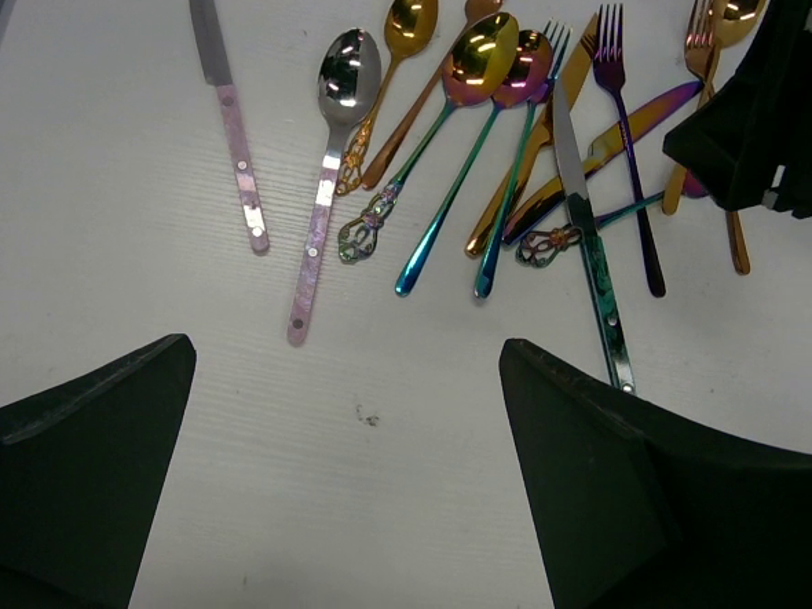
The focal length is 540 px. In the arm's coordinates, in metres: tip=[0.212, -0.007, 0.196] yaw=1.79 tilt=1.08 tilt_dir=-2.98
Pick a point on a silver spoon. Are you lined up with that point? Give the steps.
Silver spoon: at (348, 81)
Going straight down, the gripper lands at: (322, 373)
Gap right in the image ≈ 0.011 m
Gap up in the image ≈ 0.185 m
Image right, in the arm's axes = (cos(yaw), sin(yaw)) = (cos(1.79), sin(1.79)) = (-0.217, 0.976)
Image up, in the arm's axes = (-sin(yaw), cos(yaw)) = (-0.976, -0.217)
Move = gap right · image right + gap up · image up = 0.011 · (-0.217, 0.976) + 0.185 · (-0.976, -0.217) = (-0.183, -0.029) m
Goal = tip + move = (0.212, -0.007) + (-0.183, -0.029) = (0.029, -0.036) m
Distance to move = √((-0.183)² + (-0.029)²) = 0.185 m
Lined up (within 0.02 m)? 0.185 ≥ 0.02, so no
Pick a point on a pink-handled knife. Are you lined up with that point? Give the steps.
Pink-handled knife: at (208, 31)
Going straight down, the gripper lands at: (322, 373)
Gap right in the image ≈ -0.083 m
Gap up in the image ≈ 0.230 m
Image right, in the arm's axes = (cos(yaw), sin(yaw)) = (cos(1.79), sin(1.79)) = (-0.217, 0.976)
Image up, in the arm's axes = (-sin(yaw), cos(yaw)) = (-0.976, -0.217)
Move = gap right · image right + gap up · image up = -0.083 · (-0.217, 0.976) + 0.230 · (-0.976, -0.217) = (-0.206, -0.131) m
Goal = tip + move = (0.212, -0.007) + (-0.206, -0.131) = (0.006, -0.138) m
Distance to move = √((-0.206)² + (-0.131)²) = 0.244 m
Lined up (within 0.02 m)? 0.244 ≥ 0.02, so no
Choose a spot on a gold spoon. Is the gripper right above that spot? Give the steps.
Gold spoon: at (413, 15)
Going straight down, the gripper lands at: (322, 373)
Gap right in the image ≈ 0.056 m
Gap up in the image ≈ 0.241 m
Image right, in the arm's axes = (cos(yaw), sin(yaw)) = (cos(1.79), sin(1.79)) = (-0.217, 0.976)
Image up, in the arm's axes = (-sin(yaw), cos(yaw)) = (-0.976, -0.217)
Move = gap right · image right + gap up · image up = 0.056 · (-0.217, 0.976) + 0.241 · (-0.976, -0.217) = (-0.247, 0.002) m
Goal = tip + move = (0.212, -0.007) + (-0.247, 0.002) = (-0.035, -0.005) m
Distance to move = √((-0.247)² + 0.002²) = 0.247 m
Lined up (within 0.02 m)? 0.247 ≥ 0.02, so no
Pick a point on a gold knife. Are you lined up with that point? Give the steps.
Gold knife: at (574, 72)
Going straight down, the gripper lands at: (322, 373)
Gap right in the image ≈ 0.178 m
Gap up in the image ≈ 0.219 m
Image right, in the arm's axes = (cos(yaw), sin(yaw)) = (cos(1.79), sin(1.79)) = (-0.217, 0.976)
Image up, in the arm's axes = (-sin(yaw), cos(yaw)) = (-0.976, -0.217)
Move = gap right · image right + gap up · image up = 0.178 · (-0.217, 0.976) + 0.219 · (-0.976, -0.217) = (-0.252, 0.126) m
Goal = tip + move = (0.212, -0.007) + (-0.252, 0.126) = (-0.040, 0.119) m
Distance to move = √((-0.252)² + 0.126²) = 0.282 m
Lined up (within 0.02 m)? 0.282 ≥ 0.02, so no
